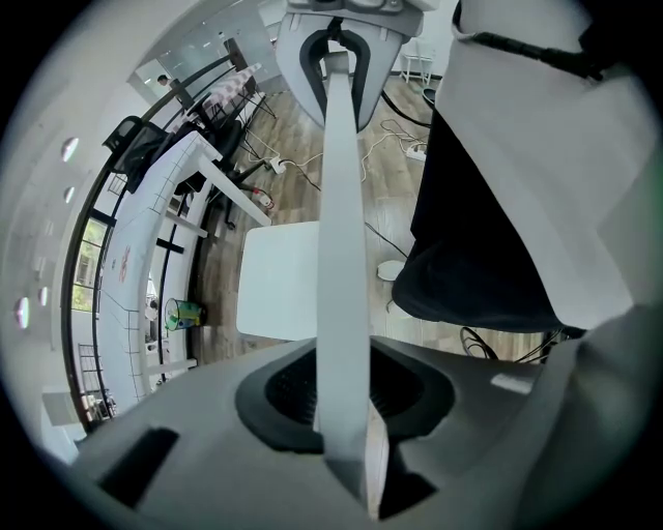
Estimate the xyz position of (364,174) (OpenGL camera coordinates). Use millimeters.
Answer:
(212, 659, -1050)

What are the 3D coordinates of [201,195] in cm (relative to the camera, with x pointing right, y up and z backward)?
(-132.4, 68.3, -119.8)

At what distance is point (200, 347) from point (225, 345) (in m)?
0.307

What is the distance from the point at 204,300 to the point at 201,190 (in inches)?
43.30

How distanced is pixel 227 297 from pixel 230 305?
69 millimetres

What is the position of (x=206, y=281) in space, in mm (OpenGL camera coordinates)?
(-1051, -141, -1068)

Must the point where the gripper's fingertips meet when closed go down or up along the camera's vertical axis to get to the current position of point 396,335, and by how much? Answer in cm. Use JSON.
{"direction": "down", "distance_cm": 34.1}

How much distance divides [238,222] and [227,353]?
1.012m

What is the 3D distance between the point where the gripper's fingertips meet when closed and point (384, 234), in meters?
0.899

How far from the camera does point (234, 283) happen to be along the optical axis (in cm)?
101.6

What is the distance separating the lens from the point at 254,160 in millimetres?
1315

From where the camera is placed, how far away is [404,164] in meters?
1.017

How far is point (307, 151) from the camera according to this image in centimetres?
120.9

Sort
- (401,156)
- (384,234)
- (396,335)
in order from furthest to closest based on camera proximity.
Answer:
(401,156), (384,234), (396,335)

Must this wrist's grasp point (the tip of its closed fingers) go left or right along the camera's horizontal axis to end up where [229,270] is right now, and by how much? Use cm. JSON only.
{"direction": "left", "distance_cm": 80.3}

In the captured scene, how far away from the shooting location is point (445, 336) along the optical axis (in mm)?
727

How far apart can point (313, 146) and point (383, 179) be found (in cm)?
74.2

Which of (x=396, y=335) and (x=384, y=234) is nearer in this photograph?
(x=396, y=335)

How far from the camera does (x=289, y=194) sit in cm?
111.6

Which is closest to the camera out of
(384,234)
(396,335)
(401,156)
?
(396,335)

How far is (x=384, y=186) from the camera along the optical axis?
39.31 inches

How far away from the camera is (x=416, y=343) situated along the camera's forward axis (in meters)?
0.748

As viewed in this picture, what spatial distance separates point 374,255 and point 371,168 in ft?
2.246

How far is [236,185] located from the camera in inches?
42.40

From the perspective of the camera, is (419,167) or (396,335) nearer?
(396,335)

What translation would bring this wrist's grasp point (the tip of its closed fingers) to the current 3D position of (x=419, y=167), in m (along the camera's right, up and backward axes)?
(0.625, 0.786, -0.882)

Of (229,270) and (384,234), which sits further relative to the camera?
(229,270)
